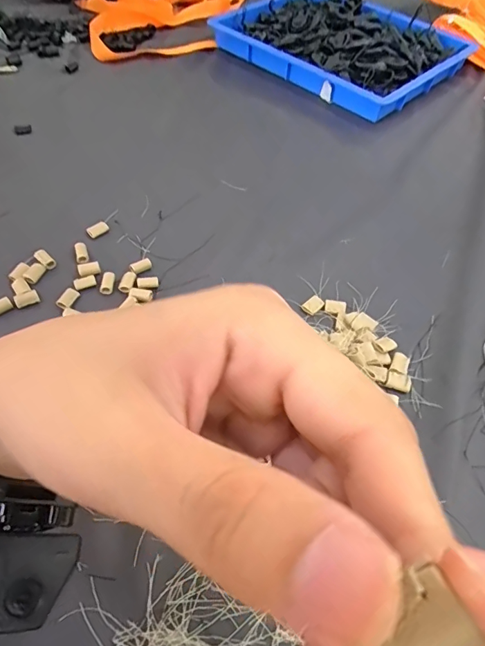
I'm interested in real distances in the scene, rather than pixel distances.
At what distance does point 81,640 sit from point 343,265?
1.258ft

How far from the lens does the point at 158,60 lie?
0.747 meters

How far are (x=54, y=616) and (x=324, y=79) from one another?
710mm

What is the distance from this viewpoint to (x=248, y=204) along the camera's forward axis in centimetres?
50.8

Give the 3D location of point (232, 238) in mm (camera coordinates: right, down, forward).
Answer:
(-11, -88, 460)

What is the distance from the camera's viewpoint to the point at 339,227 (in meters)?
0.484

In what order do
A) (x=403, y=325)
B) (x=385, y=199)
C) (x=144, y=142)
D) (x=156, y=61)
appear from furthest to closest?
(x=156, y=61), (x=144, y=142), (x=385, y=199), (x=403, y=325)

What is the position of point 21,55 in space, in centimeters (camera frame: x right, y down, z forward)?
(-36.0, -43.3, 72.2)

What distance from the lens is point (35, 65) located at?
71.1 cm

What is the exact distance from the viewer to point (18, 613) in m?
0.129

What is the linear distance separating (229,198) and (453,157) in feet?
0.992

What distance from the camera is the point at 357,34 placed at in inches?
27.21

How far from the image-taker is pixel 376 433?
0.250ft

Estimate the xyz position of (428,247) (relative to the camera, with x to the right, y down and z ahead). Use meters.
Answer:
(0.205, -0.082, 0.478)

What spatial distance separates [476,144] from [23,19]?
0.801m

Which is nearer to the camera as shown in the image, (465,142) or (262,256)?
(262,256)

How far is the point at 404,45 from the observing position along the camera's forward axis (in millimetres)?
683

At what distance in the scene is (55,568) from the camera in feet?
0.453

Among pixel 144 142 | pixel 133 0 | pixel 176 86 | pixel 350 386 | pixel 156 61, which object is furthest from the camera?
pixel 133 0

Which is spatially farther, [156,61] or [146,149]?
[156,61]

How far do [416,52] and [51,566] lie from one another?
0.805 metres
